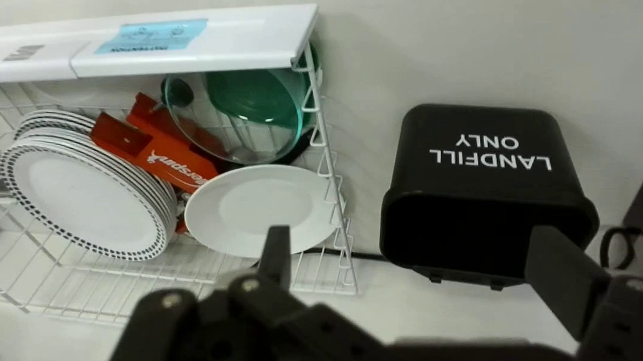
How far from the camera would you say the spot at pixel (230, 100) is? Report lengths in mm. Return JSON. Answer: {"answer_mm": 539}
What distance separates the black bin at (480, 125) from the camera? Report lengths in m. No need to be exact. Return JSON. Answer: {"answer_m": 0.47}
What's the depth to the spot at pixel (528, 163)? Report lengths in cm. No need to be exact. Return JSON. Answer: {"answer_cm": 42}
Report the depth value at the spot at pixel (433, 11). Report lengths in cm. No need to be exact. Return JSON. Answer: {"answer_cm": 44}
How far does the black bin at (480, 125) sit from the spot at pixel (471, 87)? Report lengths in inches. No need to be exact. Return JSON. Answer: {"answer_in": 2}
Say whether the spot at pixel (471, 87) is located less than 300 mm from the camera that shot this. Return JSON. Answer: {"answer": false}
